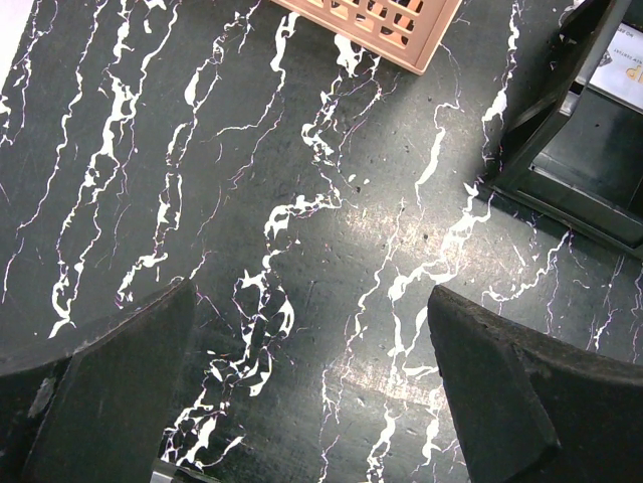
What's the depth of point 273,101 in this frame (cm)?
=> Looks like 31.1 centimetres.
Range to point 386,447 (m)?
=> The camera is 0.298 metres from point 386,447.
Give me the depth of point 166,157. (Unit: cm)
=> About 31.1 centimetres from the camera.
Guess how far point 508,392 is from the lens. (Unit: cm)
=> Looks like 8.6 centimetres.
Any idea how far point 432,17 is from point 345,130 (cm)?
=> Around 9.6 centimetres.
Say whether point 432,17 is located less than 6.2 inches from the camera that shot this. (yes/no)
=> No
